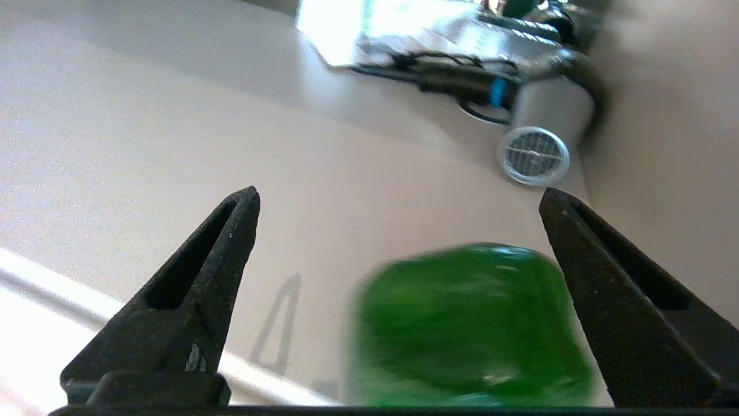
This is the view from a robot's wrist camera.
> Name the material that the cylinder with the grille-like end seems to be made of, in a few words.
Metal, by the look of it
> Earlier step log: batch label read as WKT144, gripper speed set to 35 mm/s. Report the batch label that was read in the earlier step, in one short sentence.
The batch label was WKT144.
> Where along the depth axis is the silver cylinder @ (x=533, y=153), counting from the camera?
26.8 cm
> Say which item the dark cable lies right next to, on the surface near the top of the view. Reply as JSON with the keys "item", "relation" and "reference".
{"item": "dark cable", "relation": "next to", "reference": "silver cylinder"}
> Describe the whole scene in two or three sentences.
Two black gripper fingers reach in from the lower left and right over a pale, whitish surface. A blurry, shiny green object sits between them near the bottom of the view. Farther back are a silvery cylinder with a grille-like end, dark cables with a bit of blue, and some other equipment at the top edge.
